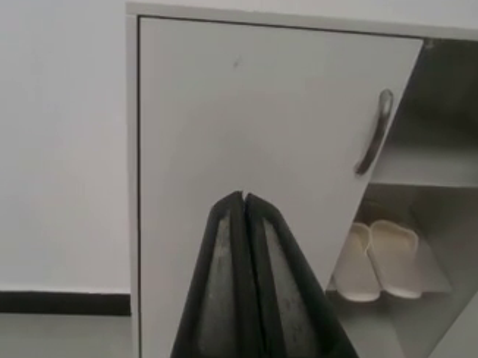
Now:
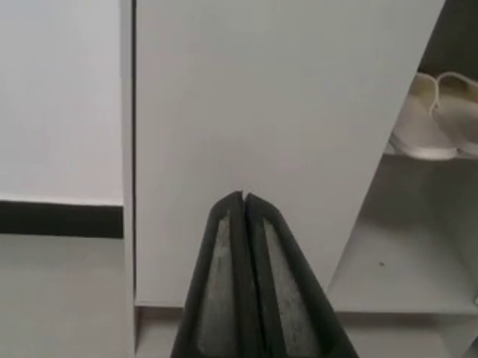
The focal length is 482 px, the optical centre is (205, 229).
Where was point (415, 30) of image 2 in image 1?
[332, 254]
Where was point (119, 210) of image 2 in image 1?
[127, 296]
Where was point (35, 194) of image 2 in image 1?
[59, 285]
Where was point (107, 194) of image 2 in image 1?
[116, 284]
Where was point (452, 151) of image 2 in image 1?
[377, 294]
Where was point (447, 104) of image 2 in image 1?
[379, 244]
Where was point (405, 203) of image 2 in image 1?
hidden
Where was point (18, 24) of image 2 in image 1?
[50, 177]
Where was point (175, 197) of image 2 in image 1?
[172, 340]
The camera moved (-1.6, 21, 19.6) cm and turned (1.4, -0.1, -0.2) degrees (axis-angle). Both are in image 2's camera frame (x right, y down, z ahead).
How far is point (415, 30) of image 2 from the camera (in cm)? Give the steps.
In image 1: (332, 254)
Lens distortion: small
Without the rotation = (332, 254) rotated by (-1.4, 0.1, 0.2) degrees = (333, 266)
Parallax in y = 266 - 30 = 236 px
Pixels from centre = 266 - 229 = 37 px
Depth = (focal length × move down - pixels from centre × move ahead) / parallax = (482 × 21 - 37 × 19.6) / 236 = (10122 - 725.2) / 236 = 9396.8 / 236 = 39.8 cm
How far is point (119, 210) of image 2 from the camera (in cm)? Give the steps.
In image 1: (127, 296)
Lens distortion: small
Without the rotation = (127, 296) rotated by (-1.4, 0.1, 0.2) degrees = (127, 308)
Parallax in y = 308 - 210 = 98 px
Pixels from centre = 308 - 229 = 79 px
Depth = (focal length × move down - pixels from centre × move ahead) / parallax = (482 × 21 - 79 × 19.6) / 98 = (10122 - 1548.4) / 98 = 8573.6 / 98 = 87.5 cm
